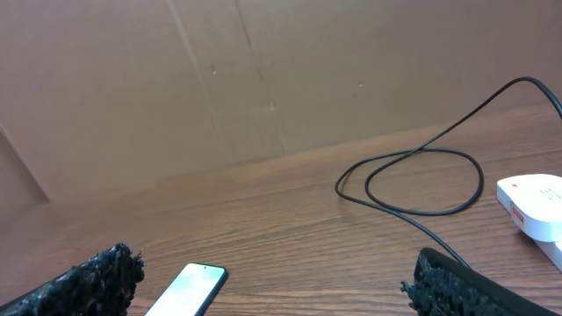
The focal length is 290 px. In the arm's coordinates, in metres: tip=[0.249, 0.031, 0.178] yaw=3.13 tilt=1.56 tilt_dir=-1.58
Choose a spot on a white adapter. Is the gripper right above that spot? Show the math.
White adapter: pixel (528, 185)
Spot straight below the gripper: below the image
Gap right in the image ≈ 0.236 m
Gap up in the image ≈ 0.202 m
Image right, in the arm's axes = (cos(yaw), sin(yaw)) = (cos(3.13), sin(3.13)) = (-1.000, 0.012)
Image up, in the arm's axes = (-sin(yaw), cos(yaw)) = (-0.012, -1.000)
Move = gap right × image right + gap up × image up = 0.236 × (-1.000, 0.012) + 0.202 × (-0.012, -1.000) = (-0.238, -0.199) m
Goal = tip + move = (0.249, 0.031) + (-0.238, -0.199) = (0.011, -0.168) m
Distance to move = √((-0.238)² + (-0.199)²) = 0.310 m
Lined up (within 0.02 m)? 0.310 ≥ 0.02, so no
